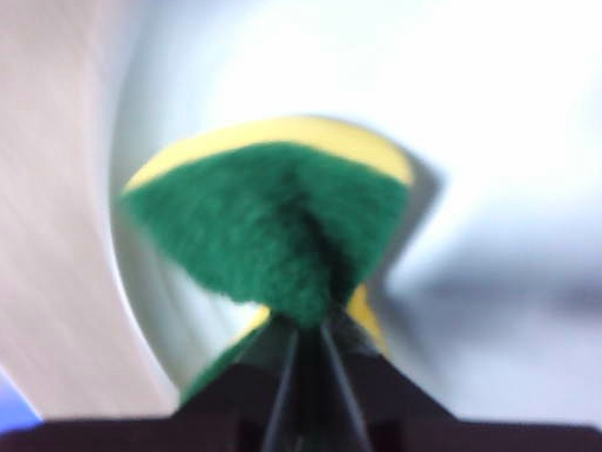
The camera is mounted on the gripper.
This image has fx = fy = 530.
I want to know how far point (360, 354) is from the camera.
About 10.2 cm
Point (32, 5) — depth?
About 25.9 cm
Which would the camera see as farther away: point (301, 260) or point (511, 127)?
Point (511, 127)
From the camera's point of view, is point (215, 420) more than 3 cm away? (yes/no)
Yes
